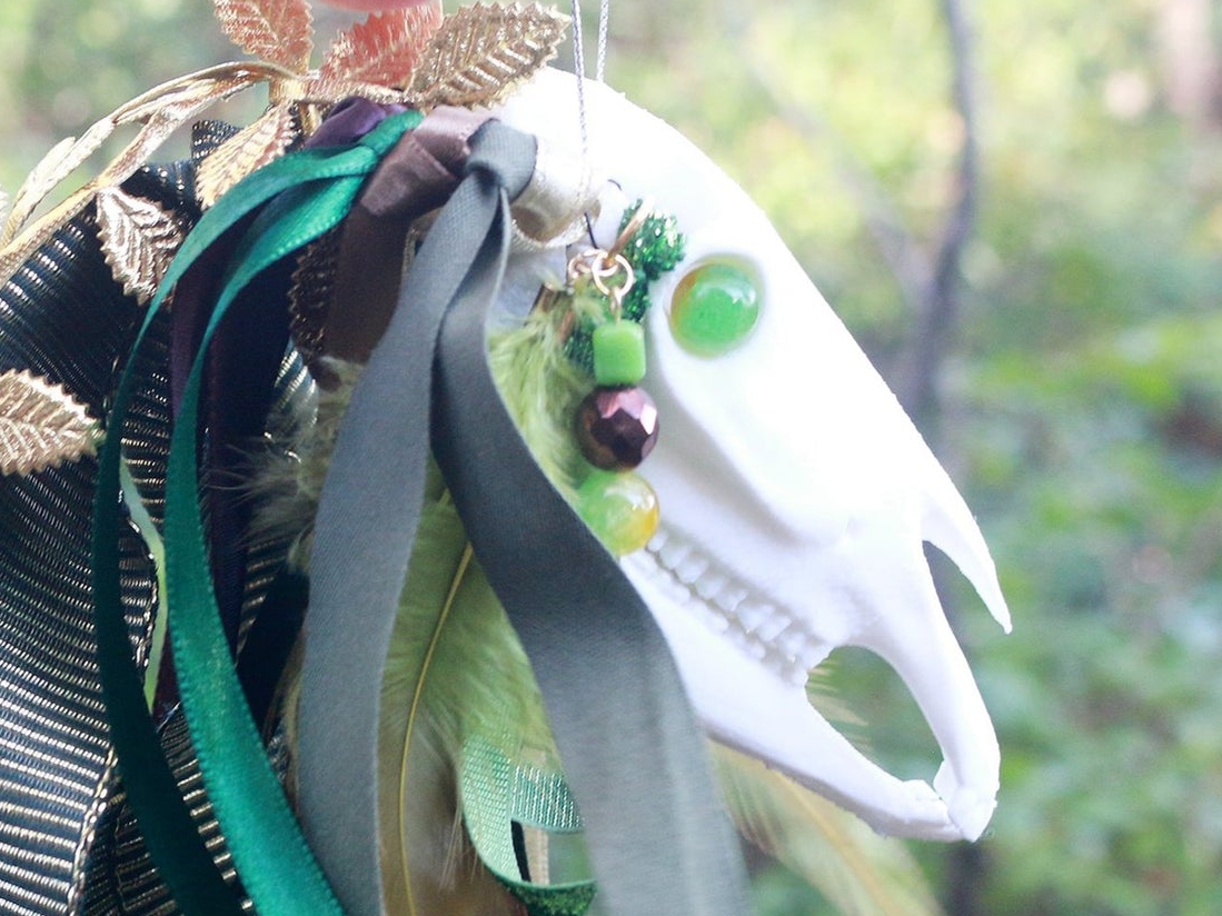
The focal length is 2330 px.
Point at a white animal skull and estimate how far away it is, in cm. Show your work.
Pixel: (777, 489)
Endpoints: (558, 72), (937, 837)
Apparent span = √((937 − 558)² + (837 − 72)²) = 854 px
True span ≈ 8.6 cm
Distance from the camera = focal length × true span / apparent span = 2330 × 8.6 / 854 = 23.5 cm
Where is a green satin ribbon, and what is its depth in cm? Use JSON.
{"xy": [229, 733], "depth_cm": 22.3}
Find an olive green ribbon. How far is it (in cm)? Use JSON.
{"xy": [616, 806], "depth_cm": 20.5}
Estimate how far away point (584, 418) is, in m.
0.228
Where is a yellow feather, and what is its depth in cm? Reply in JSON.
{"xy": [450, 872], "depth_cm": 24.3}
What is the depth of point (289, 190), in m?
0.228
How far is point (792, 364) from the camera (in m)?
0.230
